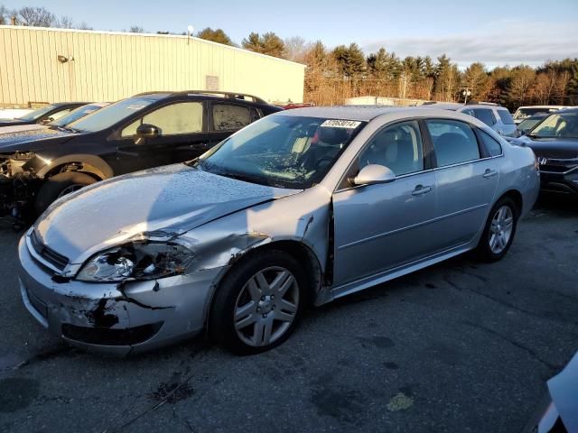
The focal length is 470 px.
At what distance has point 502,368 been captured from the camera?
9.61ft

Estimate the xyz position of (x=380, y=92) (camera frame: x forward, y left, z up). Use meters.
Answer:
(69.69, -13.51, 18.30)

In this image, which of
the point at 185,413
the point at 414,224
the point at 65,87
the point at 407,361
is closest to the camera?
the point at 185,413

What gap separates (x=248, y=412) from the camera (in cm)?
243

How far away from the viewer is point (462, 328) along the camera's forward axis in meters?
3.43

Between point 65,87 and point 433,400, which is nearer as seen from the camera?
point 433,400

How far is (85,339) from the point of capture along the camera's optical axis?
255cm

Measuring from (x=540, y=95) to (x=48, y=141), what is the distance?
246ft

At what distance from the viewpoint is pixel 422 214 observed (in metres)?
3.79

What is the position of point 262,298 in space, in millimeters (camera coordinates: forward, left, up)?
(2920, 165, -505)

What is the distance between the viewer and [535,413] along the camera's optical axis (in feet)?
4.97

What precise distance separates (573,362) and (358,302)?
2.23 meters

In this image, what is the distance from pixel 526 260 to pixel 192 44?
27730 millimetres

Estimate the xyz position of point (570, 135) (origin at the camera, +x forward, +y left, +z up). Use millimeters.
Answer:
(8289, -4931, 1417)

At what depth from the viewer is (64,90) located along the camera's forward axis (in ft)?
85.1

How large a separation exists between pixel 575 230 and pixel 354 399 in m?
5.19

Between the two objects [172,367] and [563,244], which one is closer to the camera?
[172,367]

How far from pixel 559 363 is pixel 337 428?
5.38 feet

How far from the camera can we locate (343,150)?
3.46 m

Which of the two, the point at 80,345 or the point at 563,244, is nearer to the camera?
the point at 80,345

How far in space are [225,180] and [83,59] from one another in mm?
26410

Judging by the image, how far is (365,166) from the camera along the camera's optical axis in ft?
11.3

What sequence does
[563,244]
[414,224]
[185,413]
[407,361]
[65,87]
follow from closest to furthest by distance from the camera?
[185,413] < [407,361] < [414,224] < [563,244] < [65,87]
